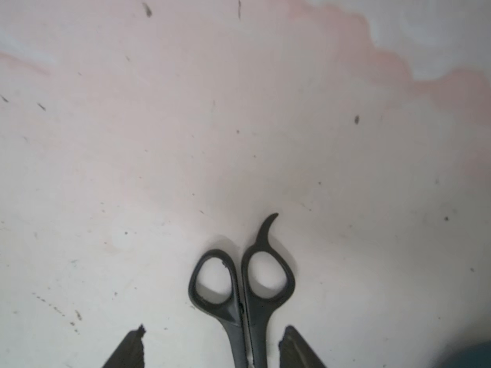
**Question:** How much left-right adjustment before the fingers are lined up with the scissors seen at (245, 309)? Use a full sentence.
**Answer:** The sideways correction needed to align the end effector with the scissors seen at (245, 309) is 0.018 m to the right.

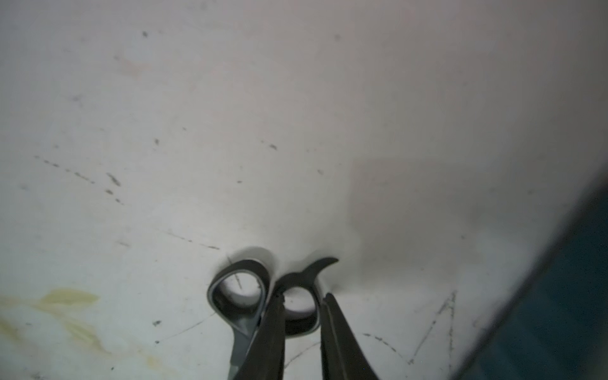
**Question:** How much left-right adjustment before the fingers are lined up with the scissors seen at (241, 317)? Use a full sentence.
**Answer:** The sideways correction needed to align the end effector with the scissors seen at (241, 317) is 0.030 m to the left.

